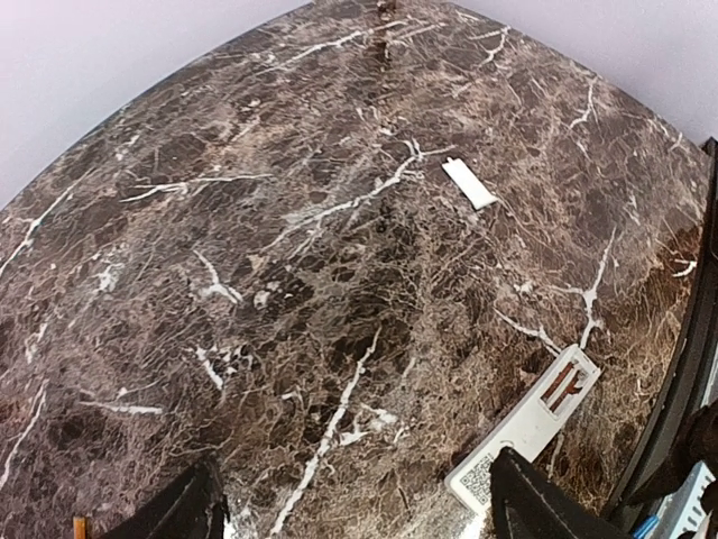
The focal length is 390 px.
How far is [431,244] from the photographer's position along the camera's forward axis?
0.33 metres

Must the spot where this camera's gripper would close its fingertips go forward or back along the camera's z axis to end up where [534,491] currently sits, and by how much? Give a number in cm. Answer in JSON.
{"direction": "back", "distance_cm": 2.5}

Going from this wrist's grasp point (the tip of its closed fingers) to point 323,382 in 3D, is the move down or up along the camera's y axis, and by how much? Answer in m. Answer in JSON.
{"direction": "down", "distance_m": 0.028}

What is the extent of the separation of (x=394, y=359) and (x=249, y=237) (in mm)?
165

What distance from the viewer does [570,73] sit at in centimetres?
47.7

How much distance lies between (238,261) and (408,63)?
0.35 m

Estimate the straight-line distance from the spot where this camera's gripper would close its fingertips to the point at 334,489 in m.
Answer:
0.18

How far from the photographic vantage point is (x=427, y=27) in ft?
1.71

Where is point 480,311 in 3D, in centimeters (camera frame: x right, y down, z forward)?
(10.7, 3.3, 30.2)

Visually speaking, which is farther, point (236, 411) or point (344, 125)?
point (344, 125)

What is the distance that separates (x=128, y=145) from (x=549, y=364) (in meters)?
0.51

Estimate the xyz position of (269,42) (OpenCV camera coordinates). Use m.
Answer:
(-0.120, -0.343, 0.500)

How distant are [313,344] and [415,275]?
0.10m

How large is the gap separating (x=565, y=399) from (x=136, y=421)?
33.3 centimetres

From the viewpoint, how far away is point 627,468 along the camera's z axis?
0.23 m

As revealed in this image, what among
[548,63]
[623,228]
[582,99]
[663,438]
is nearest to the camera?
[663,438]

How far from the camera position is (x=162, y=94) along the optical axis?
0.45 metres

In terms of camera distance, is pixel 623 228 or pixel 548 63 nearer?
pixel 623 228

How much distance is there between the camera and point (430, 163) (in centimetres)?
37.6

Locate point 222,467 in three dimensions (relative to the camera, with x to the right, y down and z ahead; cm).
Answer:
(-9.3, 14.3, 24.6)

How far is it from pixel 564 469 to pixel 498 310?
0.14m

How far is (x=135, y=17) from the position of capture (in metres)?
0.39

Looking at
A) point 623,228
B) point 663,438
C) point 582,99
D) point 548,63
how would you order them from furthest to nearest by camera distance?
point 548,63, point 582,99, point 623,228, point 663,438

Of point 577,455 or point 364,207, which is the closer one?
point 577,455

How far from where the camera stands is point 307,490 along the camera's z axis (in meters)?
0.24

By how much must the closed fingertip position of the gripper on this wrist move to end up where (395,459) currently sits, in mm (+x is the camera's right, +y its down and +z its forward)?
(30, 80, 158)

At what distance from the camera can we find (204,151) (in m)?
0.39
